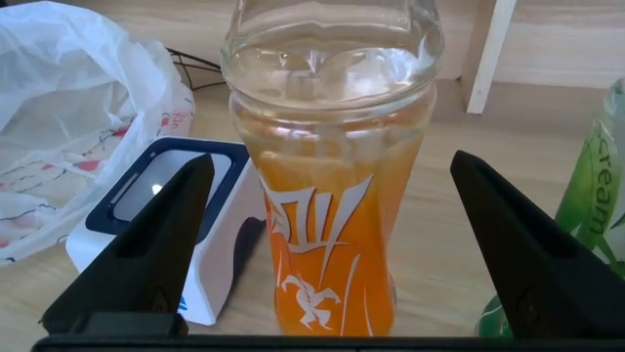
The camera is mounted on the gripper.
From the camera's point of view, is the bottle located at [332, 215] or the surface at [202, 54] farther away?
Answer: surface at [202, 54]
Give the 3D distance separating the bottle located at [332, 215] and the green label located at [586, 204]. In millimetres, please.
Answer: 86
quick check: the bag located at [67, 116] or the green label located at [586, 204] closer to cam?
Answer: green label
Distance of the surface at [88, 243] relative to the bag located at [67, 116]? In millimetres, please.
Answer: 340
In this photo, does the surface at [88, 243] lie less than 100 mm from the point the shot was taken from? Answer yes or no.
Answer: no
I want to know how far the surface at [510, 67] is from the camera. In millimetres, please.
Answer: 424
